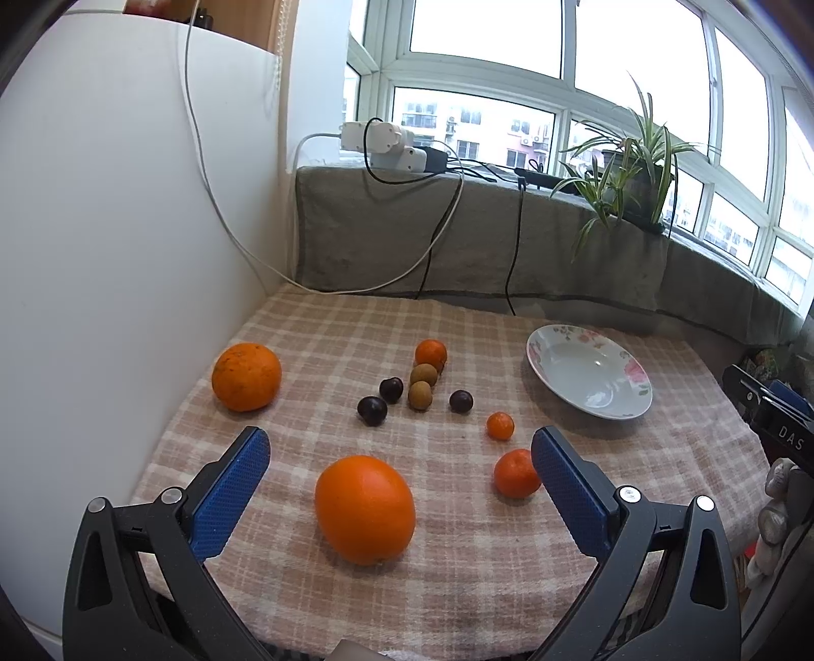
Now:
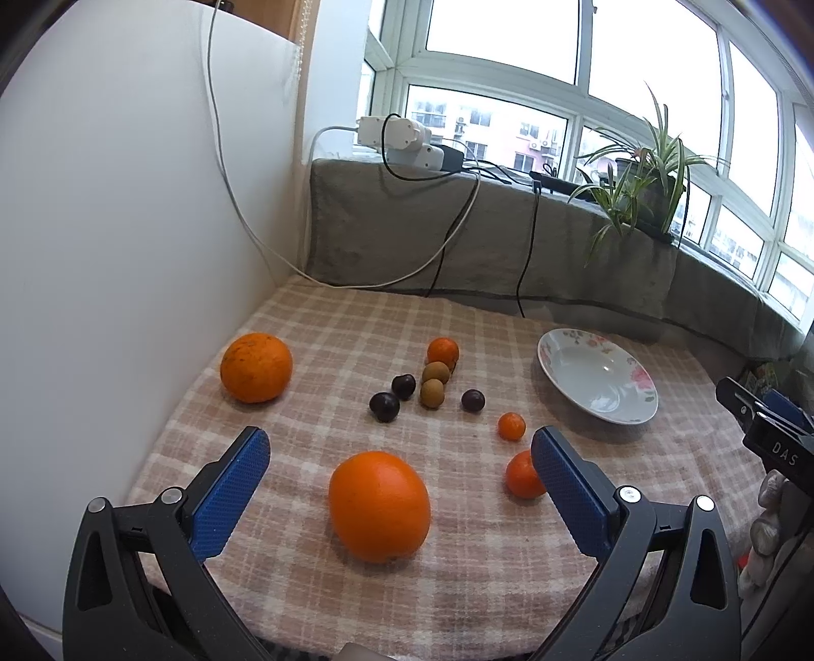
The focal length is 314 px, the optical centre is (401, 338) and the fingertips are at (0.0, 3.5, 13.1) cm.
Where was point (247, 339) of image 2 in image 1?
[236, 350]
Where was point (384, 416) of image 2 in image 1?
[371, 420]
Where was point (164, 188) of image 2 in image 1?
[150, 207]
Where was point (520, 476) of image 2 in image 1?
[508, 475]
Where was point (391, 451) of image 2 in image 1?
[379, 454]
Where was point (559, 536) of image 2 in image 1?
[550, 535]
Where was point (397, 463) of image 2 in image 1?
[382, 467]
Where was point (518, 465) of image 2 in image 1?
[506, 465]
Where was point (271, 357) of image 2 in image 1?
[260, 366]
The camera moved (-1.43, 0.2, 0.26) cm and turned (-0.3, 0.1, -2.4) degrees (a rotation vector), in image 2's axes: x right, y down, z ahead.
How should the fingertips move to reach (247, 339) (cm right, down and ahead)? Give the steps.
Match in image 1: (236, 350)
Lens distortion: too large to triangulate
Depth by eye ~ 27.0 cm
Right of the camera ~ -14.5 cm
Down from the camera ~ 0.1 cm
Offset = (right, down, depth) - fingertips = (-14.5, 0.1, 27.0) - (0.0, 3.5, 13.1) = (-14.5, -3.4, 13.9) cm
Between the fingers? no
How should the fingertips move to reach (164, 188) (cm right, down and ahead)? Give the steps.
Match in image 1: (150, 207)
Lens distortion: too large to triangulate
Depth by eye ~ 18.6 cm
Right of the camera ~ -20.1 cm
Down from the camera ~ -12.7 cm
Offset = (right, down, depth) - fingertips = (-20.1, -12.7, 18.6) - (0.0, 3.5, 13.1) = (-20.1, -16.2, 5.5) cm
Between the fingers? no
